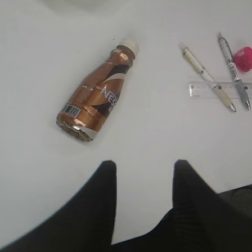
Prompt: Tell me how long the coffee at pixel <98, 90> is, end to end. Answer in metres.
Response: 0.166 m.

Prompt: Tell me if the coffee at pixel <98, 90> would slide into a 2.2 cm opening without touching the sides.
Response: No.

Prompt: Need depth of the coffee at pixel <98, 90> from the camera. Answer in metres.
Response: 0.367 m.

